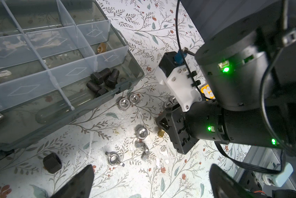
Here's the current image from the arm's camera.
[request] The gripper tips — how far from the black hex nut at [52, 163]? Give it in millimeters.
[reply] 162 millimetres
[request] hmm, the brass nut at [101, 47]... left of my hand or right?
[reply] left
[request] Under 90 millimetres from my fingertips to the wing nut at [113, 158]? Reply YES or NO.
[reply] NO
